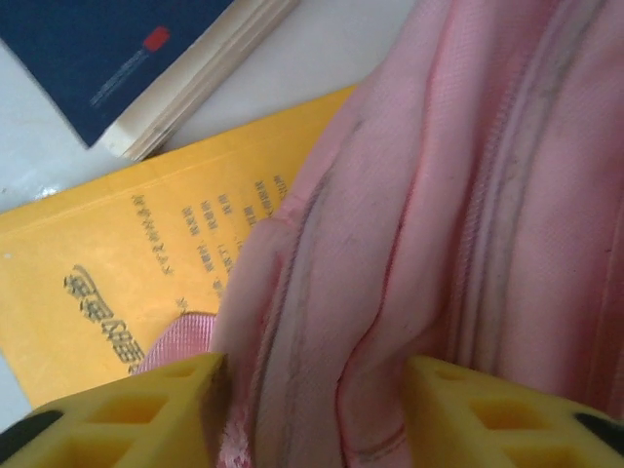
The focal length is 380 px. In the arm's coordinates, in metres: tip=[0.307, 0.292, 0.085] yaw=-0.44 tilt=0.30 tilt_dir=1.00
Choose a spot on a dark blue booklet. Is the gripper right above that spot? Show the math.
Dark blue booklet: pixel (94, 53)
Going straight down, the gripper lands at: (315, 370)
Offset right in the picture ≈ -0.069 m
Offset up in the picture ≈ 0.085 m
Picture right, in the arm's axes = (cos(yaw), sin(yaw)) = (cos(-0.44), sin(-0.44)) = (0.905, -0.426)
Picture up, in the arm's axes = (-sin(yaw), cos(yaw)) = (0.426, 0.905)
Move = offset right · picture right + offset up · picture up = -0.069 · (0.905, -0.426) + 0.085 · (0.426, 0.905) = (-0.026, 0.106) m
Goal = tip + move = (0.307, 0.292) + (-0.026, 0.106) = (0.281, 0.398) m
Distance to move = √((-0.026)² + 0.106²) = 0.109 m
Lined up (within 0.02 m)? 0.109 ≥ 0.02, so no
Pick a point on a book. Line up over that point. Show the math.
Book: pixel (127, 67)
Going straight down, the gripper lands at: (315, 370)
Offset right in the picture ≈ -0.058 m
Offset up in the picture ≈ 0.080 m
Picture right, in the arm's axes = (cos(yaw), sin(yaw)) = (cos(-0.44), sin(-0.44)) = (0.905, -0.426)
Picture up, in the arm's axes = (-sin(yaw), cos(yaw)) = (0.426, 0.905)
Move = offset right · picture right + offset up · picture up = -0.058 · (0.905, -0.426) + 0.080 · (0.426, 0.905) = (-0.018, 0.097) m
Goal = tip + move = (0.307, 0.292) + (-0.018, 0.097) = (0.289, 0.389) m
Distance to move = √((-0.018)² + 0.097²) = 0.099 m
Lined up before the move (within 0.02 m)? 0.099 ≥ 0.02, so no
